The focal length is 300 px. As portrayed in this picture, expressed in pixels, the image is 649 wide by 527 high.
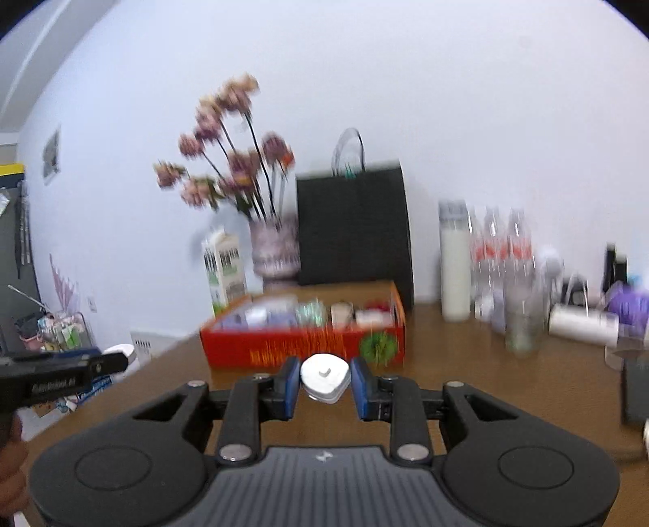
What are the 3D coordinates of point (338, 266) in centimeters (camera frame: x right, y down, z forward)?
(3.0, -5.7, 67.5)

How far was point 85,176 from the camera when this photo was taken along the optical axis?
109.5cm

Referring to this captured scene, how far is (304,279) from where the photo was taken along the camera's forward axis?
70.6cm

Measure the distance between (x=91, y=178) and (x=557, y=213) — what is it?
1.839 metres

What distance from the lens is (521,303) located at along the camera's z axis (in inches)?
15.07

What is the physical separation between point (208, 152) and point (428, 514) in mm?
994

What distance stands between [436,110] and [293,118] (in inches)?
14.73

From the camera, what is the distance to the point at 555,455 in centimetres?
4.4

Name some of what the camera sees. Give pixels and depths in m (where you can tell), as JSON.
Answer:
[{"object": "white flask", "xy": [455, 260], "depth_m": 0.548}, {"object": "tabletop", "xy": [467, 365], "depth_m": 0.398}, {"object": "milk carton", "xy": [223, 268], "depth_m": 0.675}, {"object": "red cardboard box", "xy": [304, 349]}, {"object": "glass jar", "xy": [521, 324]}, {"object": "white cylinder", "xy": [582, 326], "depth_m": 0.386}]

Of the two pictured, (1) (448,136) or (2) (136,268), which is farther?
(2) (136,268)

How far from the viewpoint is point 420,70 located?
1.883 feet

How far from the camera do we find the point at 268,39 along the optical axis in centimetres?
65.9

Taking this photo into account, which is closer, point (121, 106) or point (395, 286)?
point (395, 286)

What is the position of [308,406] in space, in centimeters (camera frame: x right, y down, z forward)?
(-2.1, 14.2, 35.7)

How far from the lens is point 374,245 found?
634 millimetres

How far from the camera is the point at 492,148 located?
1.898ft

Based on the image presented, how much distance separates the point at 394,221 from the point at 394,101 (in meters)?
0.324

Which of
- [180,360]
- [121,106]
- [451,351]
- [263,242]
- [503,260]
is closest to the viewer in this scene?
[451,351]
